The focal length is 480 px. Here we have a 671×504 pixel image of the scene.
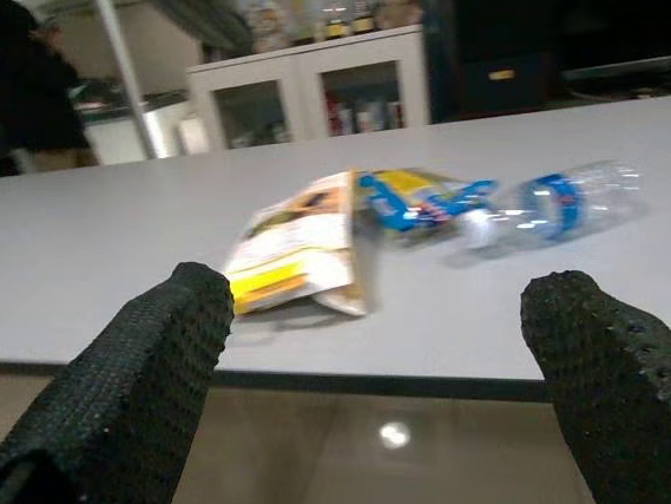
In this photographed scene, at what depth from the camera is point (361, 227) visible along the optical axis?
0.457 meters

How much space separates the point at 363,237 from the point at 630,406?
14.58 inches

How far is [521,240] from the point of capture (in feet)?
1.197

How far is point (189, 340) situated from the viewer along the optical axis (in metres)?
0.079

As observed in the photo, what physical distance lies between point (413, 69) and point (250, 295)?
1099 millimetres

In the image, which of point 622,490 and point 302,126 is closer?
point 622,490

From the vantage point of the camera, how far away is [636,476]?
67 millimetres

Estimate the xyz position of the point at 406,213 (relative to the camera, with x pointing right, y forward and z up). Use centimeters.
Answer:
(6.1, 41.0, 3.4)

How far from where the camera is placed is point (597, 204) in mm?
357

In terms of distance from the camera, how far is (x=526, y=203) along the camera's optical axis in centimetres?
36.7

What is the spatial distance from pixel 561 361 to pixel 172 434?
0.226 ft

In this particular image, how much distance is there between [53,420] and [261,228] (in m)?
0.359

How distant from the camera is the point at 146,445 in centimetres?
6.6

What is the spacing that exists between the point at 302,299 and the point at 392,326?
0.080m

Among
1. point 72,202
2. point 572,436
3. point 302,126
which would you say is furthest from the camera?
point 302,126

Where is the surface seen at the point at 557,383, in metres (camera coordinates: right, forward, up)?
(0.042, 0.090, -0.025)

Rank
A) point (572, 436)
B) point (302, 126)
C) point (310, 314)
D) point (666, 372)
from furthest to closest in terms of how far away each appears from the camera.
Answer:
point (302, 126) → point (310, 314) → point (572, 436) → point (666, 372)

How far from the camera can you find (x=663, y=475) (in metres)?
0.061

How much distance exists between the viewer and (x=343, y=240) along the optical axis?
0.345 m

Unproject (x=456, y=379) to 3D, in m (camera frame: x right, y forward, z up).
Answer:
(0.065, 0.257, -0.069)

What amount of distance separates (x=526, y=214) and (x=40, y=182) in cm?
93.3

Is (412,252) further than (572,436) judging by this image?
Yes

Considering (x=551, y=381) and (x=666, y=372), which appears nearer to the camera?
(x=666, y=372)
